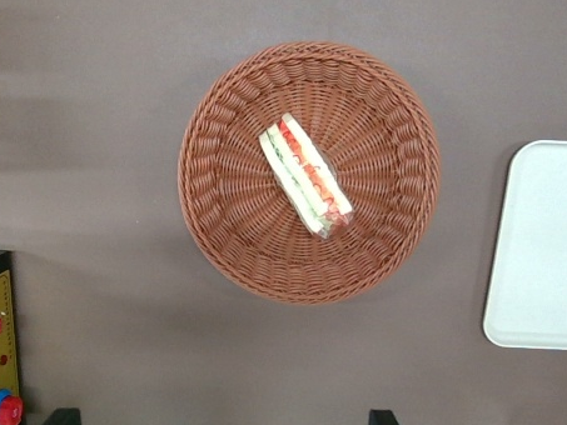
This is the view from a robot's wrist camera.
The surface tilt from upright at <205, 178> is 34°.
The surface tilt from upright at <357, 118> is 89°.
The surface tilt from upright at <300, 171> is 42°.
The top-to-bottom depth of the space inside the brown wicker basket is 4.6 cm.
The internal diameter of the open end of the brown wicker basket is 27.5 cm.
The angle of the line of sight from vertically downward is 10°.
